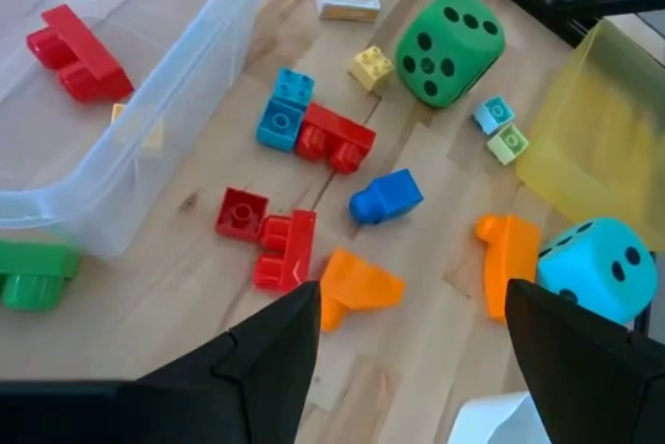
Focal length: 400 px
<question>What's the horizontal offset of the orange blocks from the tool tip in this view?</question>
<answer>Left: 2.8 cm</answer>
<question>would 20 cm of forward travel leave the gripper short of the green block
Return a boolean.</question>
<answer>False</answer>
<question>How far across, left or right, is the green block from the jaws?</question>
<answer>Left: 22.1 cm</answer>
